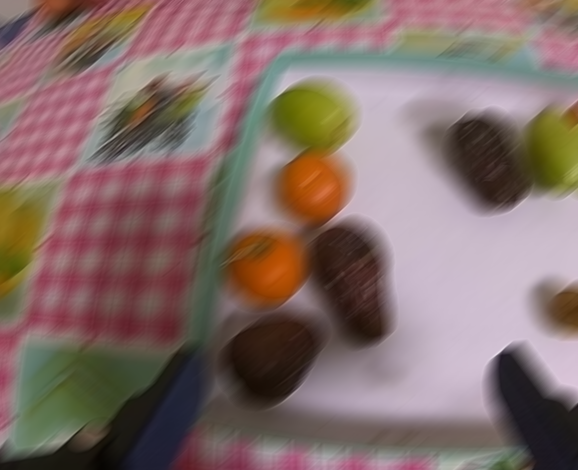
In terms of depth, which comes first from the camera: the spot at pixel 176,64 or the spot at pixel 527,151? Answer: the spot at pixel 527,151
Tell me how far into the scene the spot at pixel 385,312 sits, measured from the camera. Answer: roughly 17.3 centimeters
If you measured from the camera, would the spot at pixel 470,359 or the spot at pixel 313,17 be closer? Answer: the spot at pixel 470,359
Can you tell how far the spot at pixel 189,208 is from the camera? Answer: roughly 24.3 centimeters
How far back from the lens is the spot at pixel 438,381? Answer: roughly 16.7 centimeters
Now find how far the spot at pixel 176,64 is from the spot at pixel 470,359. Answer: roughly 31.1 centimeters
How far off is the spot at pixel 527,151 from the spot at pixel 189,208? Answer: roughly 20.2 centimeters
